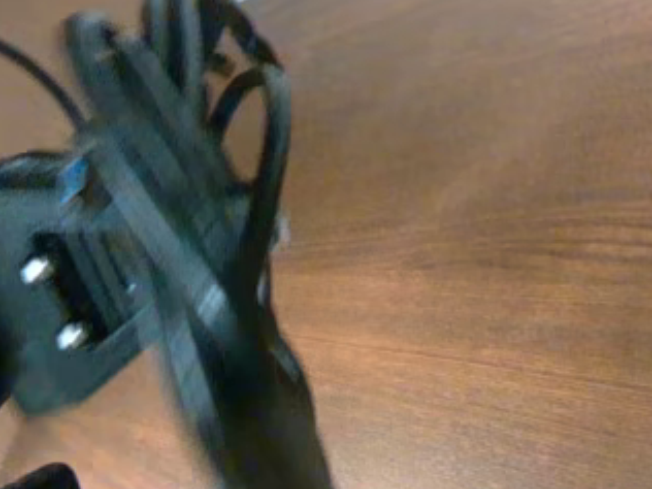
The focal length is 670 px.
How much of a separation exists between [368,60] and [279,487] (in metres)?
0.597

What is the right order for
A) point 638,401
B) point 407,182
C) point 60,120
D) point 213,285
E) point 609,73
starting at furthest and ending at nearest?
point 60,120 > point 407,182 > point 609,73 > point 638,401 > point 213,285

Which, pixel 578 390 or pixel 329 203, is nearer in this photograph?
pixel 578 390

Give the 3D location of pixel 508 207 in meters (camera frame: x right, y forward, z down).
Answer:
(0.123, 0.440, -0.025)

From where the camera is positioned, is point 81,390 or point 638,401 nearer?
point 81,390

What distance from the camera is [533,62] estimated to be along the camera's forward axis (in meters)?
0.481

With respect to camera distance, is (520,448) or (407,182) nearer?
(520,448)

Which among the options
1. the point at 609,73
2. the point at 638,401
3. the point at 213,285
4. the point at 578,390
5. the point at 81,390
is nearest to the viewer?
the point at 213,285

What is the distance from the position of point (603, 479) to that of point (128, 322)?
0.244 metres

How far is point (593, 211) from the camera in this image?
386 millimetres

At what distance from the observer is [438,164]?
0.516 meters

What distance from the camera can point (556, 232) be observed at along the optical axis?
402mm

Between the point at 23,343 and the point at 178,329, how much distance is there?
0.335 feet

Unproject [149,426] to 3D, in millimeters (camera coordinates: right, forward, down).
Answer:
(-170, 682, 179)

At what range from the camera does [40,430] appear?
89.0cm

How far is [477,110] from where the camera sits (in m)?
0.507

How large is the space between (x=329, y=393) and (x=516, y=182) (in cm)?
20.6

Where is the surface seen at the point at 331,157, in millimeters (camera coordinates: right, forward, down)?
(7, 638, -81)

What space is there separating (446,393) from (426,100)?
263mm

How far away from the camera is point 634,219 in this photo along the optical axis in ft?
1.189

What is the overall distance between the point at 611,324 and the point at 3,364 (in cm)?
28.6

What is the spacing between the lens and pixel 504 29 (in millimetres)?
523

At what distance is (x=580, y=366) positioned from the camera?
35.0 centimetres
